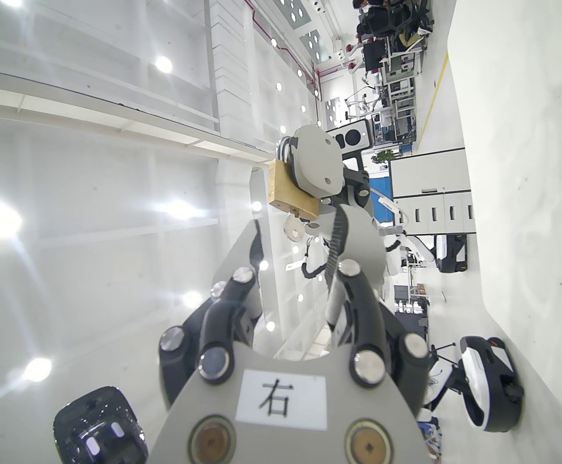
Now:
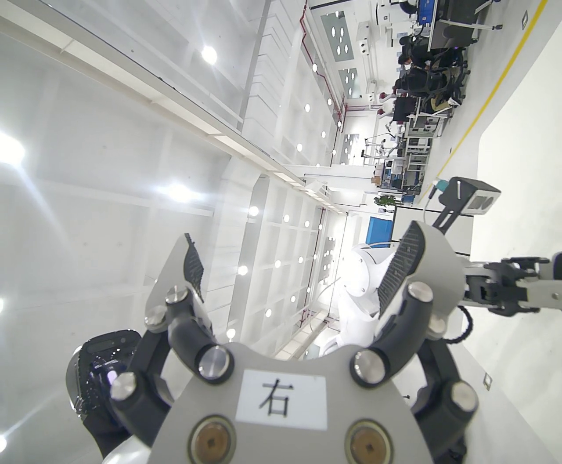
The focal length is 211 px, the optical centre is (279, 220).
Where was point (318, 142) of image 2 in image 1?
[301, 118]
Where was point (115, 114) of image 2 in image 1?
[91, 153]
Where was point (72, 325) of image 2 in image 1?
[118, 363]
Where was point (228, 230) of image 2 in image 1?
[237, 231]
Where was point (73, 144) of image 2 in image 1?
[62, 196]
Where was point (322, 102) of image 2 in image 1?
[292, 76]
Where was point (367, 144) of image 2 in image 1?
[348, 104]
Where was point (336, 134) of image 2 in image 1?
[316, 104]
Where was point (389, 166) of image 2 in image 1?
[377, 120]
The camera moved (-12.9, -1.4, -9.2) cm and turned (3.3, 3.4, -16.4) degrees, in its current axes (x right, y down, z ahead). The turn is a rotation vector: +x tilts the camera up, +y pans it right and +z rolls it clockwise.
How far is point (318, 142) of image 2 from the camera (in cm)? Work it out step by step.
Match in image 1: (301, 118)
Lens distortion: small
Corrected for the turn = (301, 118) rotated by (-3.3, -3.4, 16.4) degrees = (313, 141)
Parallax in x = 313 - 318 = -5 px, too small to triangulate
Depth by eye ~ 627.8 cm
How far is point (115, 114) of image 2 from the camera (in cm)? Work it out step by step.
Match in image 1: (91, 153)
Lens distortion: too large to triangulate
Depth by eye ~ 250.4 cm
